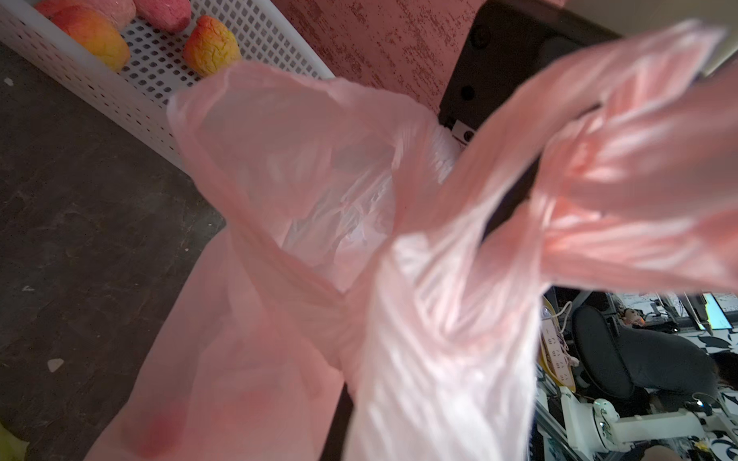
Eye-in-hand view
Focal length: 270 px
which one closer to camera, the spot at (681, 385) or the spot at (82, 111)?
The spot at (82, 111) is closer.
which one closer to camera, the spot at (82, 34) or the spot at (339, 42)?
The spot at (82, 34) is closer.
which one closer to camera, the spot at (80, 108) or the spot at (174, 50)?
The spot at (80, 108) is closer.
depth from camera for the spot at (95, 301)
Looks like 22.9 centimeters.
